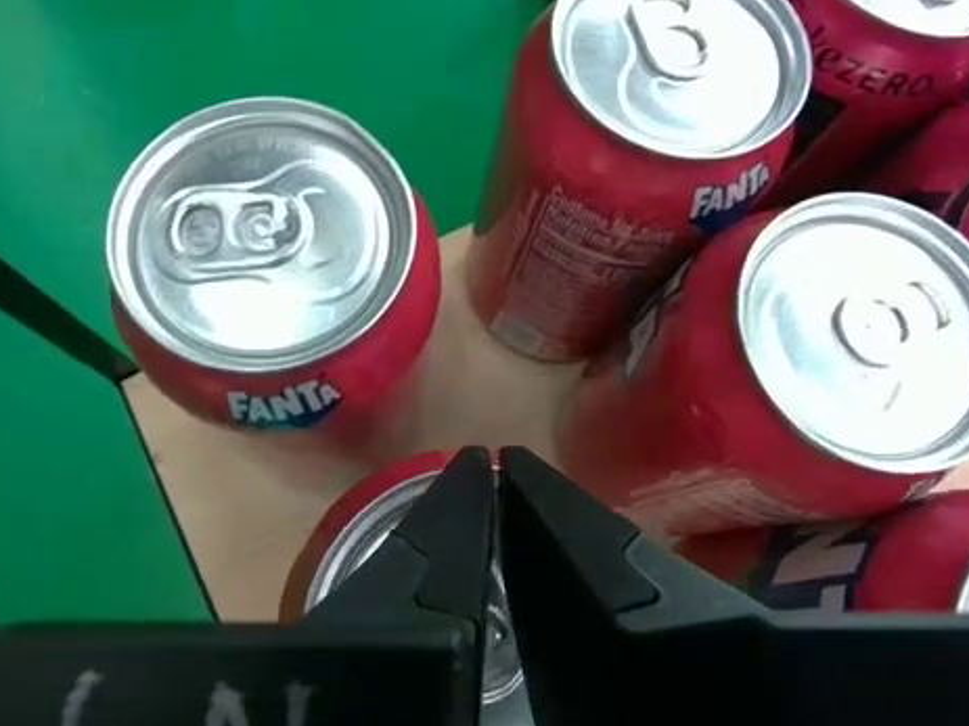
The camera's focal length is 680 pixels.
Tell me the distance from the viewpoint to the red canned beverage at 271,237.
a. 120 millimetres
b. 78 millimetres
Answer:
a.
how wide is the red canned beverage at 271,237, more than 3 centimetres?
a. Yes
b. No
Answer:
a.
